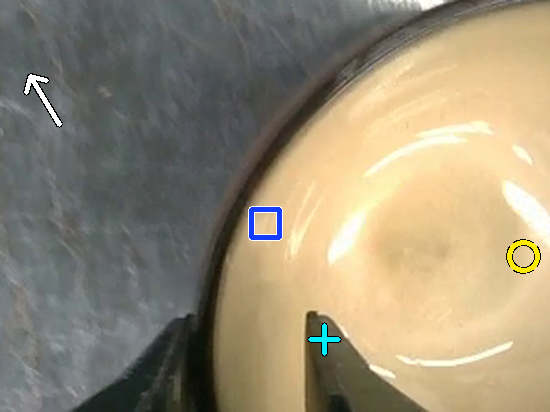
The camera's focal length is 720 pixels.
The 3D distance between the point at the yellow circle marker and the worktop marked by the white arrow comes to 13 cm.
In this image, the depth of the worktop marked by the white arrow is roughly 19 cm.
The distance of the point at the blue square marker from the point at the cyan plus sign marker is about 3 cm.
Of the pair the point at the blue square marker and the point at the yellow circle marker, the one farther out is the point at the yellow circle marker.
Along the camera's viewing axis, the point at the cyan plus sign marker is 13 cm out.
